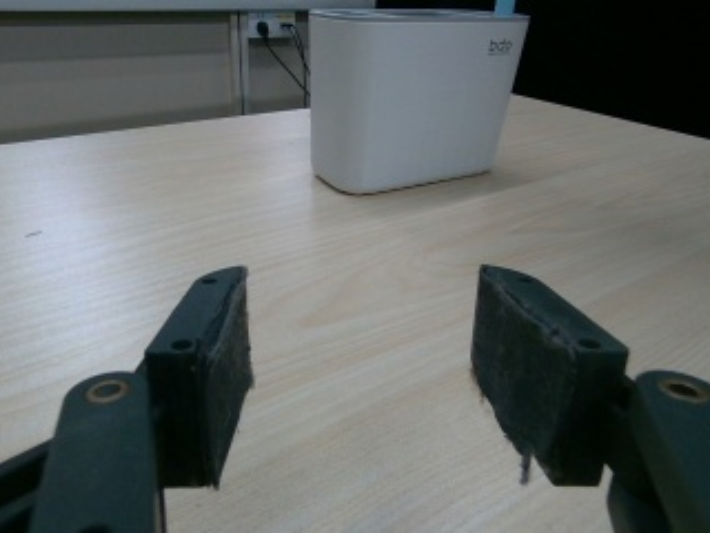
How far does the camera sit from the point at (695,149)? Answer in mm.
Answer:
I'd estimate 489 mm.
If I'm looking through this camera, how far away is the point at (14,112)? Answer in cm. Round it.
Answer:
The camera is 131 cm from the point at (14,112).
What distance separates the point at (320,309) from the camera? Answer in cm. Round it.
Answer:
22 cm from the camera.
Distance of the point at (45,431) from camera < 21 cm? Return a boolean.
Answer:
True
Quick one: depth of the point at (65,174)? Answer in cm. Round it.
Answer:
The camera is 34 cm from the point at (65,174).
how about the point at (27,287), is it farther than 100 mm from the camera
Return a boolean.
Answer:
True
